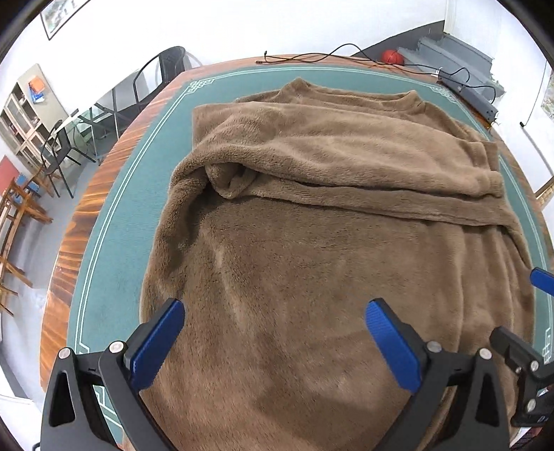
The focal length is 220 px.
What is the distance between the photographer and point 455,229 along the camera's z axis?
0.562ft

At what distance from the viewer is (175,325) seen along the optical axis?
92mm

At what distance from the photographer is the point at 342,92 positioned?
314mm

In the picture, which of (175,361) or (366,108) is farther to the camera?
(366,108)

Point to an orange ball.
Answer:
(391, 57)

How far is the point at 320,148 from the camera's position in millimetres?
209

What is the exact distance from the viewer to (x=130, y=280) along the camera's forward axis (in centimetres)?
20.3

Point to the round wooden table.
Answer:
(84, 208)

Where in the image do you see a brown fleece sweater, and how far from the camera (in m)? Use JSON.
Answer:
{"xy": [314, 243], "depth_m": 0.182}

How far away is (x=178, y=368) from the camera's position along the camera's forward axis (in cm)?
13.7

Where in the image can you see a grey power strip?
(470, 91)

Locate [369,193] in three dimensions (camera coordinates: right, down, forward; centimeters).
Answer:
(8.6, -3.1, 18.9)

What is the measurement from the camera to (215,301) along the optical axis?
0.165 meters

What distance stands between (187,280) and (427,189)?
0.244m

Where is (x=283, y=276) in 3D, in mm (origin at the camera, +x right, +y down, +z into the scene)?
(5, 40, 171)

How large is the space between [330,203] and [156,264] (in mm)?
174

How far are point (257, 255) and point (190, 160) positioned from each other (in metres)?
0.109

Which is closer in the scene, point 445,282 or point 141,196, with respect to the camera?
point 445,282

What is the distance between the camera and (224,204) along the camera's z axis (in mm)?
208

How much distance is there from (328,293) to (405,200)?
0.116m

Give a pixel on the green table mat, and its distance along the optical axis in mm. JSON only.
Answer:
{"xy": [115, 222], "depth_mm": 250}
